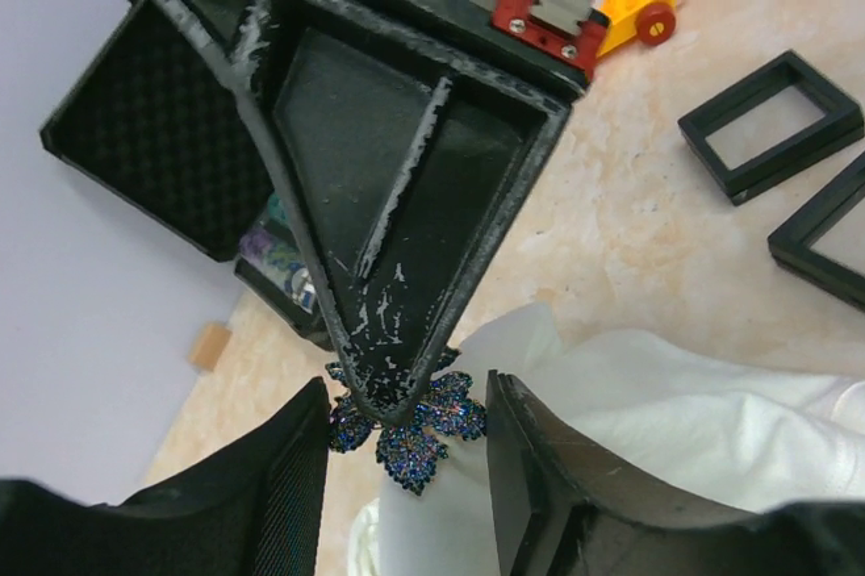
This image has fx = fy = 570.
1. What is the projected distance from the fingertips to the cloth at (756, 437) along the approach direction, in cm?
About 2.4 cm along the axis.
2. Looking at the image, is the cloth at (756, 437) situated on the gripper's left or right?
Right for the cloth at (756, 437).
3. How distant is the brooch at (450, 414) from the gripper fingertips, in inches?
0.5 in.
